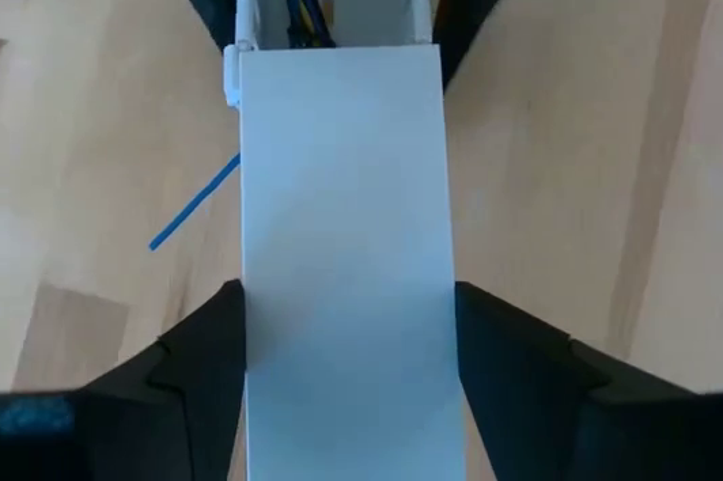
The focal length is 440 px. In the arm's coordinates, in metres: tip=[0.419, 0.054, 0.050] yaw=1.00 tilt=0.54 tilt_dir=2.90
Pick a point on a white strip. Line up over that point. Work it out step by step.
White strip: pixel (355, 419)
Spot straight below the gripper: (351, 310)
Error right in the image ~ 0.001 m
Error up in the image ~ -0.022 m
Image right, in the arm's axes = (cos(yaw), sin(yaw)) = (cos(1.00), sin(1.00)) = (0.540, 0.841)
Image up, in the arm's axes = (-sin(yaw), cos(yaw)) = (-0.841, 0.540)
Move = error right * image right + error up * image up = 0.001 * (0.540, 0.841) + (-0.022) * (-0.841, 0.540) = (0.019, -0.011) m
Goal = tip + move = (0.419, 0.054) + (0.019, -0.011) = (0.438, 0.043) m
Distance to move = sqrt(0.019**2 + (-0.011)**2) = 0.022 m
Already lined up (within 0.02 m)? 0.022 >= 0.02, so no
